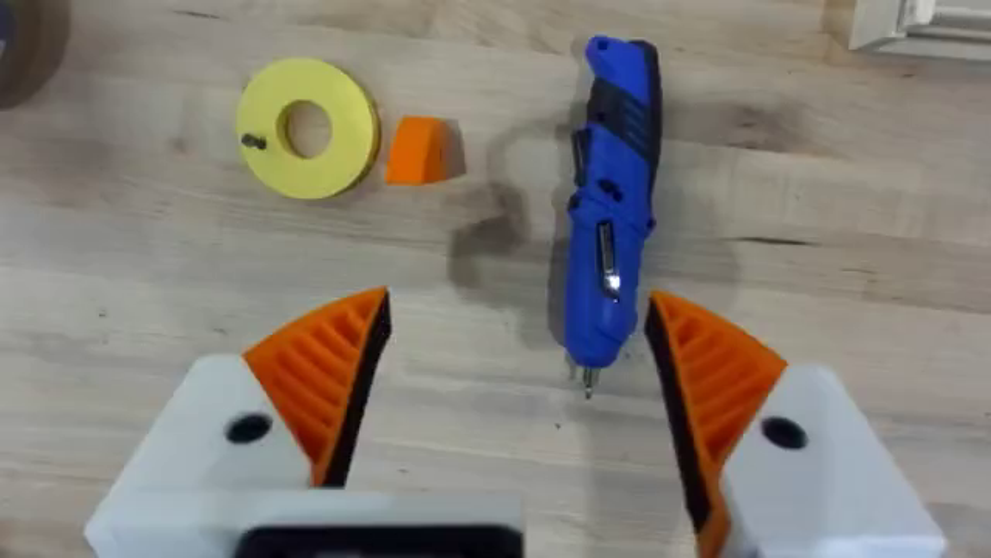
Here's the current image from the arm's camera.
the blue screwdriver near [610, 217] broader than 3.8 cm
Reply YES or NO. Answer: YES.
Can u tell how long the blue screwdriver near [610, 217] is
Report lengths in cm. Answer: 20.1 cm.
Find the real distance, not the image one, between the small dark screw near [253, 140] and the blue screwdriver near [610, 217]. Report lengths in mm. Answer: 232 mm.
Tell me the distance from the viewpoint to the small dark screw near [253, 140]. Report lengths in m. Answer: 0.362 m.
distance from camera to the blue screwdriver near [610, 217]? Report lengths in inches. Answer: 13.6 in.
